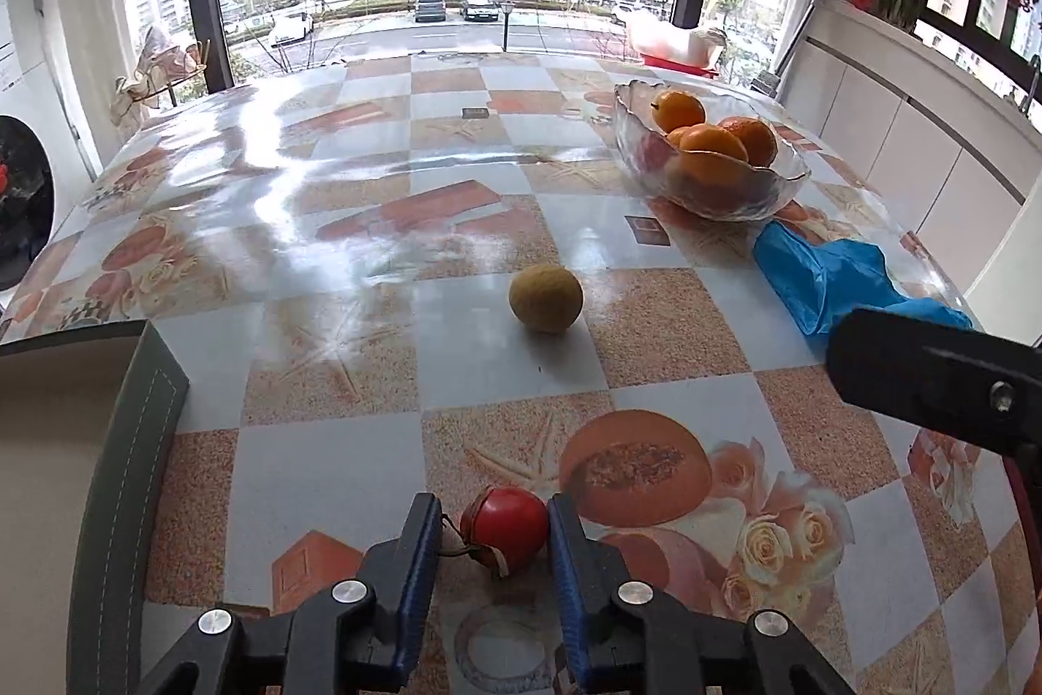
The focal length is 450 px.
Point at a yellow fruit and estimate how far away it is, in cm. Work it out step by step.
Position in the image: (544, 292)
Edge pixels: (509, 298), (583, 298)
Apparent size = 583 − 509 = 74 px
Physical size ≈ 2.6 cm
Depth = focal length × physical size ÷ apparent size = 450 × 2.6 ÷ 74 = 15.8 cm
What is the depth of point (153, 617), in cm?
9.9
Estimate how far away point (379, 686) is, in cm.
6.4
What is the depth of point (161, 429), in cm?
12.7
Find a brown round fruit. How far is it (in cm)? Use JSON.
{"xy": [759, 140], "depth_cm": 18.8}
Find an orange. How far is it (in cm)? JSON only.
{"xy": [673, 110], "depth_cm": 23.0}
